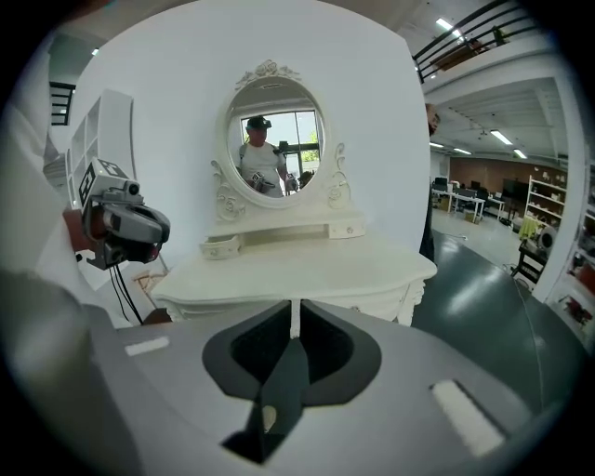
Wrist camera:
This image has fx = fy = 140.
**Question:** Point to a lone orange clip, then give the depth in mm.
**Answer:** no lone orange clip in this image

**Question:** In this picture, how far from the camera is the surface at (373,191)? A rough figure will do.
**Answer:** approximately 671 mm

